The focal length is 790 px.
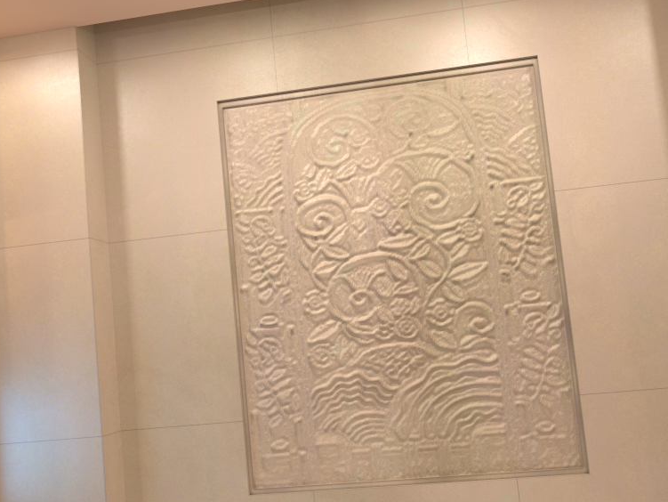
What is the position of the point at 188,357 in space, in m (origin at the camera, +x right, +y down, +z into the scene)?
(-0.49, 0.36, 2.62)

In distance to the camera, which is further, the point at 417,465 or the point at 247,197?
the point at 247,197

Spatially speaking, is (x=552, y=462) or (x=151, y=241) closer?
(x=552, y=462)

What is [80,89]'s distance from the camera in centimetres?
261

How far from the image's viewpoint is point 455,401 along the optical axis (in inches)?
99.2

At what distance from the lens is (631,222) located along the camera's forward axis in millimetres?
2489

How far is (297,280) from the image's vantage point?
103 inches

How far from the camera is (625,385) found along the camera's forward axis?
2.44 meters

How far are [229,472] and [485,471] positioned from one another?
82 centimetres

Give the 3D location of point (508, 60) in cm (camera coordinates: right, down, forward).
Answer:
(57, -62, 260)

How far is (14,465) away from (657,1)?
8.31ft

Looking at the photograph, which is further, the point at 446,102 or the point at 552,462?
the point at 446,102

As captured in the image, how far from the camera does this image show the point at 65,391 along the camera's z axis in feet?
8.22

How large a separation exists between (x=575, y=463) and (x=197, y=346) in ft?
4.14

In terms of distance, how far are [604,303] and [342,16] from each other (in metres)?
1.26

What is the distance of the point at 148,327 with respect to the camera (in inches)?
104

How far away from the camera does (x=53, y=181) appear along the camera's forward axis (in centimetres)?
259

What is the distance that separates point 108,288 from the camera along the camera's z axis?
8.72ft

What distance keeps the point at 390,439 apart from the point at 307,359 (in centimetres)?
37

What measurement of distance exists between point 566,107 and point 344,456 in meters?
1.32

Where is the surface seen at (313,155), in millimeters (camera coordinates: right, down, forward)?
(-70, -322, 2668)
